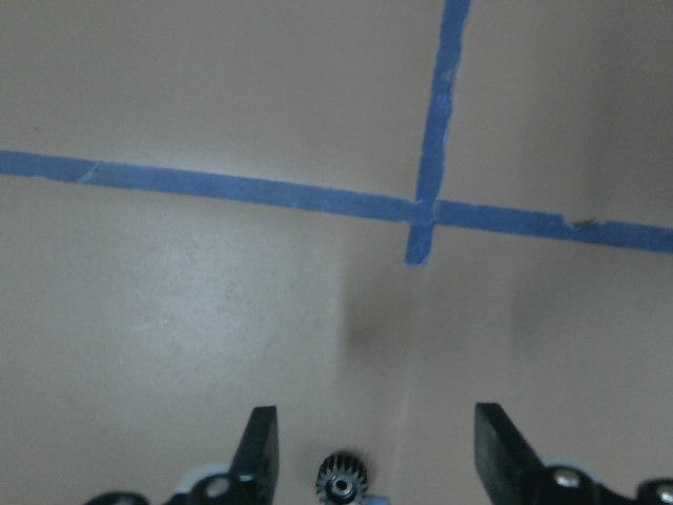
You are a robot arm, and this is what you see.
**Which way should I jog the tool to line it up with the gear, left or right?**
left

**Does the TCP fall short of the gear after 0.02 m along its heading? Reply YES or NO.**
YES

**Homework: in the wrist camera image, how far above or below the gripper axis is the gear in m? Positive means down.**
0.04

